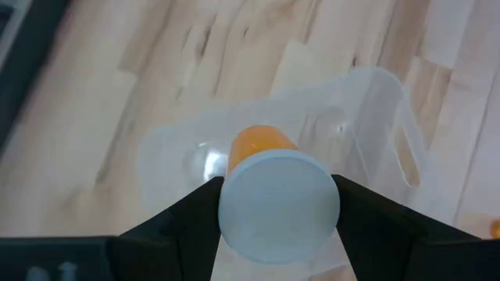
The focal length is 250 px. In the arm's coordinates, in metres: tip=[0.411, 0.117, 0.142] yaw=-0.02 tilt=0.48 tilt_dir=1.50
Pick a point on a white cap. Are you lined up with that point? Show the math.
White cap: at (280, 201)
Where the gripper would land: (275, 187)
Gap right in the image ≈ -0.001 m
Gap up in the image ≈ -0.004 m
Image right, in the arm's axes = (cos(yaw), sin(yaw)) = (cos(-0.02), sin(-0.02)) = (1.000, -0.020)
Image up, in the arm's axes = (-sin(yaw), cos(yaw)) = (0.020, 1.000)
Move = gap right * image right + gap up * image up = -0.001 * (1.000, -0.020) + (-0.004) * (0.020, 1.000) = (-0.001, -0.004) m
Goal = tip + move = (0.411, 0.117) + (-0.001, -0.004) = (0.410, 0.113) m
Distance to move = sqrt((-0.001)^2 + (-0.004)^2) = 0.004 m
Lined up (within 0.02 m)? 0.004 < 0.02, so yes
